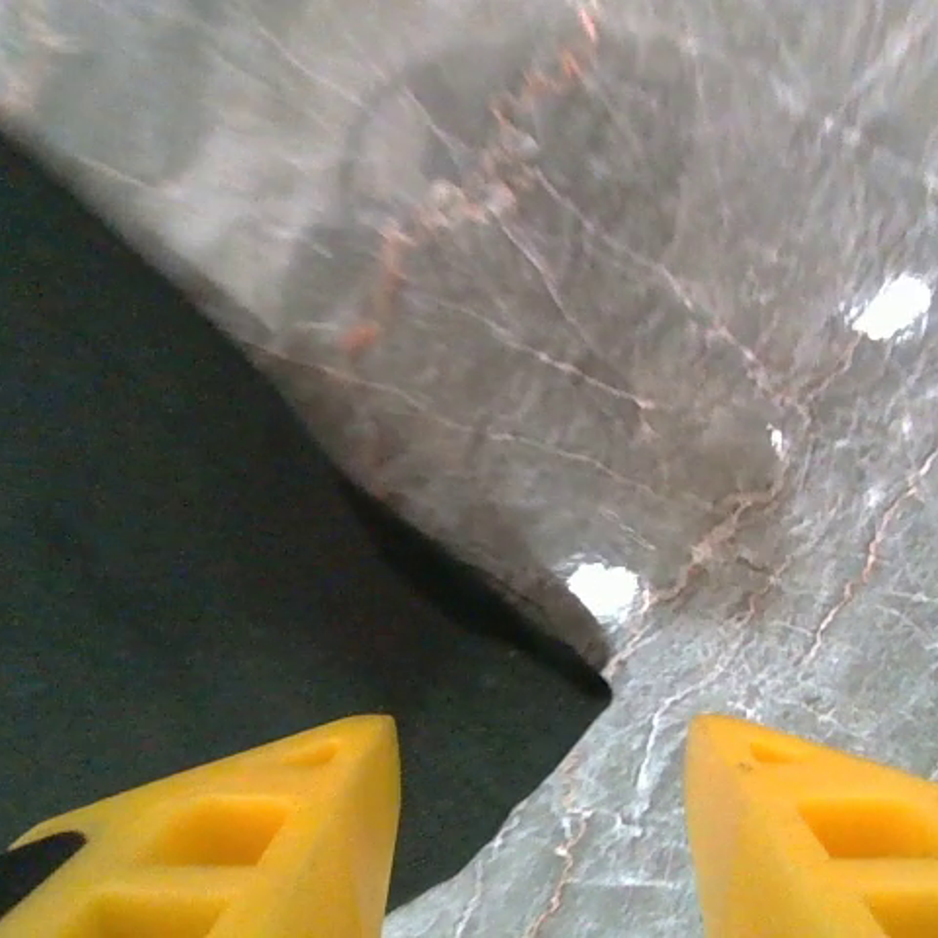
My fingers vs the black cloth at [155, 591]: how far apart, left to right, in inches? 2.1 in left
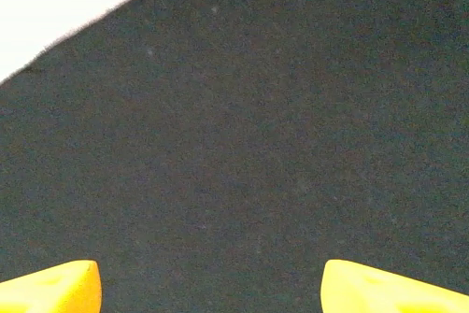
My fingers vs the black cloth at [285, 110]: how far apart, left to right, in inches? 1.4 in right
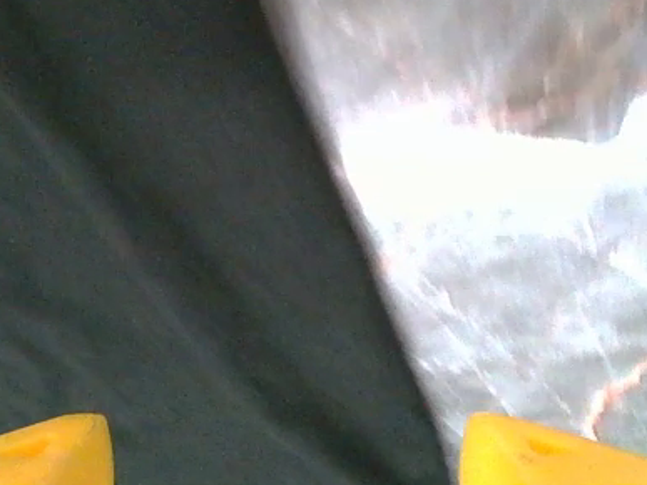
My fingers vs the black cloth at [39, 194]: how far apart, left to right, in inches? 2.6 in left
